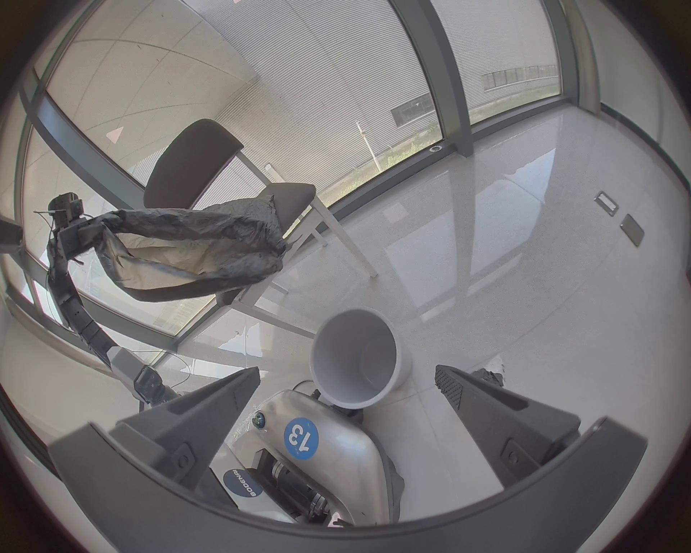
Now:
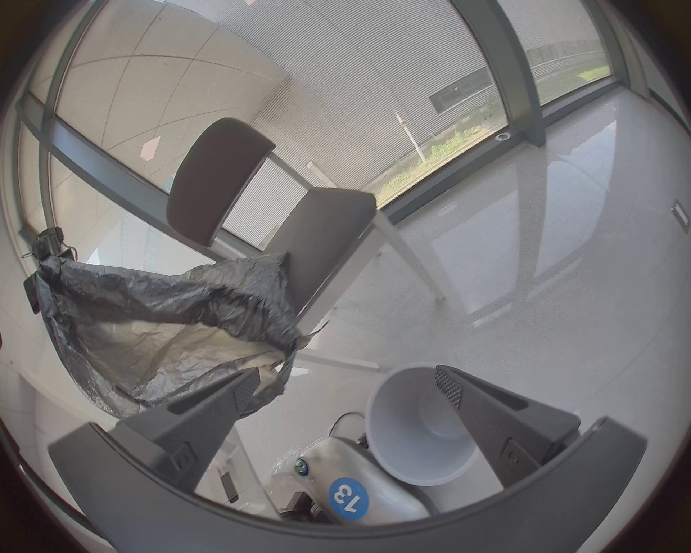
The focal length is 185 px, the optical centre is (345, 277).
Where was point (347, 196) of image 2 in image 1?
[296, 186]
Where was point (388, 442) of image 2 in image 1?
[331, 383]
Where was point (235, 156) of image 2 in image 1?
[210, 151]
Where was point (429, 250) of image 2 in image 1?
[367, 239]
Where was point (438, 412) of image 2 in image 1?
[377, 366]
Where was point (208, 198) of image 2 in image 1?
[183, 185]
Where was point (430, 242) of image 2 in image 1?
[369, 233]
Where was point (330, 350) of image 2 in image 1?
[283, 329]
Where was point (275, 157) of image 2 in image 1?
[241, 155]
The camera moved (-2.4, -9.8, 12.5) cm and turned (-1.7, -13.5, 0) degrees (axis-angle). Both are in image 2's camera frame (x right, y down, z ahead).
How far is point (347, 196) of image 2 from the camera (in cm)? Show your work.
Match in image 1: (296, 186)
Lens distortion: too large to triangulate
Depth ~ 33.8 cm
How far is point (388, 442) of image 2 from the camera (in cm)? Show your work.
Match in image 1: (331, 383)
Lens distortion: too large to triangulate
Depth ~ 30.9 cm
